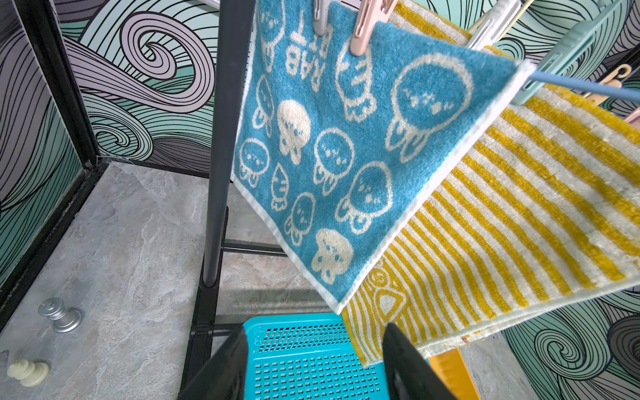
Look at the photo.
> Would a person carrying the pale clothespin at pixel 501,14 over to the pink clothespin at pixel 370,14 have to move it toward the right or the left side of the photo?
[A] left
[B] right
[A]
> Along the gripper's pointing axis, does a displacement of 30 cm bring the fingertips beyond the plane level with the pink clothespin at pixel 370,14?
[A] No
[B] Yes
[B]
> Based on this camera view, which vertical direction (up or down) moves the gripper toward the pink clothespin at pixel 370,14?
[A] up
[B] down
[A]
